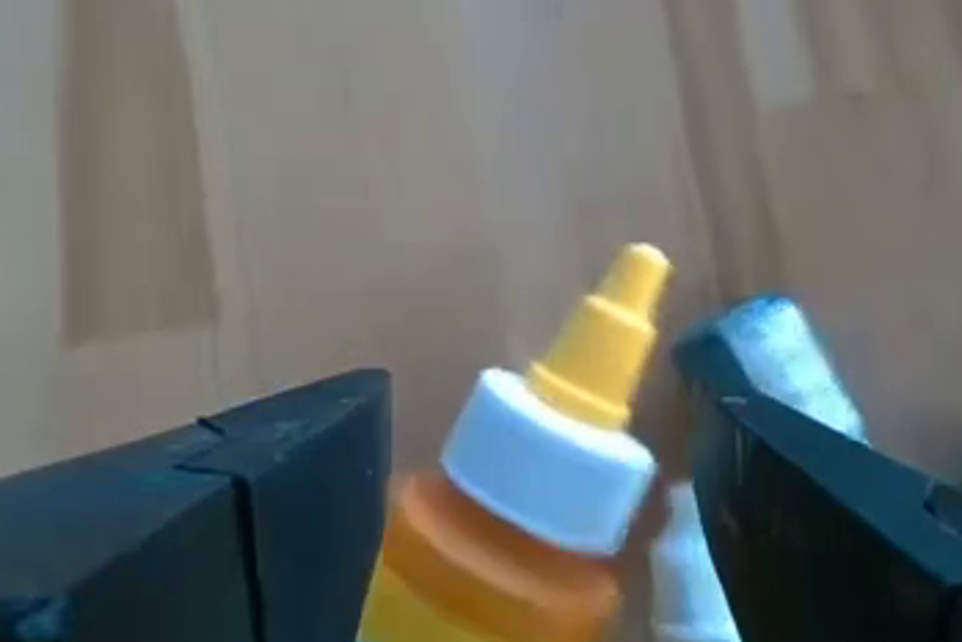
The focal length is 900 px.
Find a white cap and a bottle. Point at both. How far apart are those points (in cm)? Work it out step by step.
White cap: pixel (555, 472), depth: about 11.4 cm
Bottle: pixel (494, 588), depth: about 11.2 cm
Offset across the image: about 1.6 cm
Depth offset = 11.4 - 11.2 = 0.2 cm
Distance = sqrt(offset across the image^2 + depth offset^2) = sqrt(1.6^2 + 0.2^2) = 1.6 cm
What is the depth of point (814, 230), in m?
0.136
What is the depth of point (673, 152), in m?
0.141
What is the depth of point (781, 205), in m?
0.138
